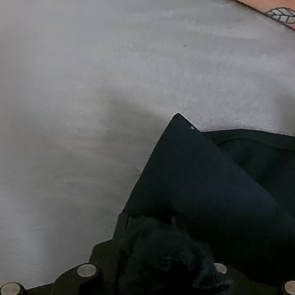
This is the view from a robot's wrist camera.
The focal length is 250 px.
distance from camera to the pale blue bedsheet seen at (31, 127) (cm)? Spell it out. Eighteen centimetres.
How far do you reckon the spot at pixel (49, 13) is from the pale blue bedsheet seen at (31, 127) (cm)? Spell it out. Seventeen centimetres.
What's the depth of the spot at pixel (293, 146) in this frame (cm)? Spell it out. Nineteen centimetres.
